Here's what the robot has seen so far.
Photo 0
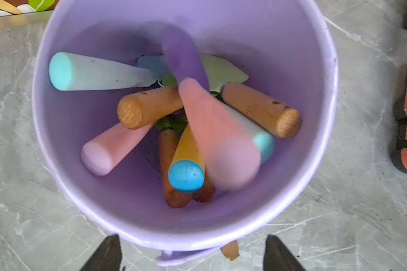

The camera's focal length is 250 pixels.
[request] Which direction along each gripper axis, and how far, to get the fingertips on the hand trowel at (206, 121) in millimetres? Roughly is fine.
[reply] Relative to the jaws and in their own frame, the hand trowel at (206, 121) is 11 millimeters right, 5 millimeters up and 86 millimeters forward.
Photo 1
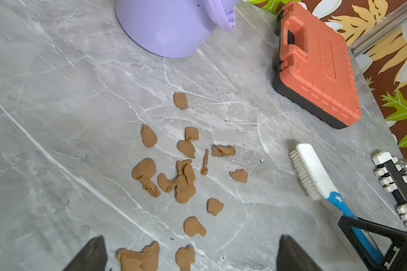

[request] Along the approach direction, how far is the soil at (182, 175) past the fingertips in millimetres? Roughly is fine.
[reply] Looking down the gripper's axis, the fingertips are behind the soil at (182, 175) by 192 millimeters.
